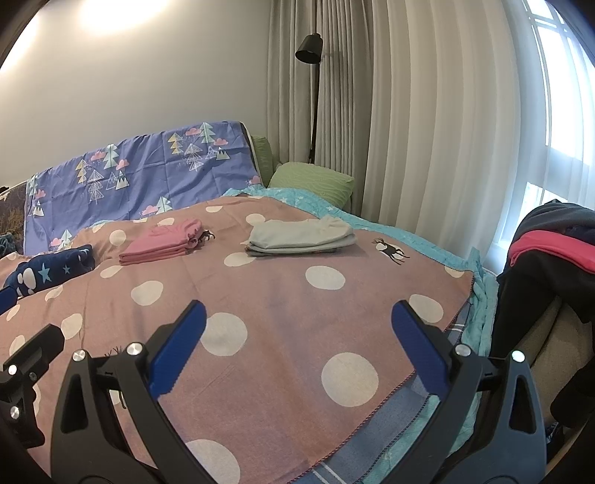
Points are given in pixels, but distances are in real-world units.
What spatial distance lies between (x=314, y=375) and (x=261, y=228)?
351 mm

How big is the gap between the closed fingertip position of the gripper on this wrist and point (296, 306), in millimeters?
215

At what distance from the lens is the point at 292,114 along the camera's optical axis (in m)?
1.348

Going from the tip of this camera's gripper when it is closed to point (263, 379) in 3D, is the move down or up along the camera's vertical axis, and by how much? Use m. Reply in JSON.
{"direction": "down", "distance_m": 0.130}

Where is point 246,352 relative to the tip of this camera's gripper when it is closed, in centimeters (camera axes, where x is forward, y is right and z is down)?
(12.9, -6.8, 11.1)

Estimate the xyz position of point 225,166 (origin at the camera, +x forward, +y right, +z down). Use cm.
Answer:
(121.1, -41.8, -39.9)

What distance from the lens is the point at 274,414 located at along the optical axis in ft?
0.609

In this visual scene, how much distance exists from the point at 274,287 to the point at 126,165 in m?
1.122

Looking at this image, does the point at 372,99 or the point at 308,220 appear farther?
the point at 372,99

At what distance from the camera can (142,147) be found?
3.163 feet

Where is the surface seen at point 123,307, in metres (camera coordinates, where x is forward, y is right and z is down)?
(0.307, -0.317, 0.128)

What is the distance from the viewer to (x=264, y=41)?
1.289m

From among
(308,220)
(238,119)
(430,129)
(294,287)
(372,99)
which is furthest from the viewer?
(238,119)

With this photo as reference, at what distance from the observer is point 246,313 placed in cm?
31.9

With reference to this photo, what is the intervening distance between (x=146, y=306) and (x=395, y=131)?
1.116 metres

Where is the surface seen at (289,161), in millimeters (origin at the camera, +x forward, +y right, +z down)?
(1515, -64, -519)

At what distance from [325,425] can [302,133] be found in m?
1.451

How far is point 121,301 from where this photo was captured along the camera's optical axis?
31.8 centimetres

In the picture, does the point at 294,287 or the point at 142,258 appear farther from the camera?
the point at 142,258

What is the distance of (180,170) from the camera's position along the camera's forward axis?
1.090 meters

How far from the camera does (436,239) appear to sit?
897 millimetres

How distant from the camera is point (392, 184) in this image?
1028 mm

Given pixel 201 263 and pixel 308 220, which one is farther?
pixel 308 220

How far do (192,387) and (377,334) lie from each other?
9.93 inches

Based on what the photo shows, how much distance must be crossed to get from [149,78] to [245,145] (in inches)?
32.40

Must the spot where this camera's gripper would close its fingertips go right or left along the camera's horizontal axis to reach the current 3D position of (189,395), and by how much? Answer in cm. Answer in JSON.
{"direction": "left", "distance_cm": 12.8}

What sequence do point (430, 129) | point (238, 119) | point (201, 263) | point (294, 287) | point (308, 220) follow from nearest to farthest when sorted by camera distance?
point (294, 287) → point (201, 263) → point (308, 220) → point (430, 129) → point (238, 119)
